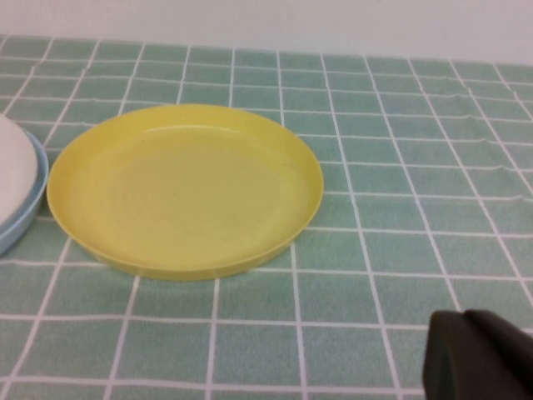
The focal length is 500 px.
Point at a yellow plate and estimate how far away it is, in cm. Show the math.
Location: (184, 187)
Endpoints: (47, 192), (322, 192)
Size in the image = 322 - 47 = 275 px
Actual size: about 19.3 cm
Distance from the camera = focal length * actual size / size in the image = 500 * 19.3 / 275 = 35.1 cm
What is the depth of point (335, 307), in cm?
31.4
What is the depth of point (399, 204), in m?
0.393
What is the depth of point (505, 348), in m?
0.093
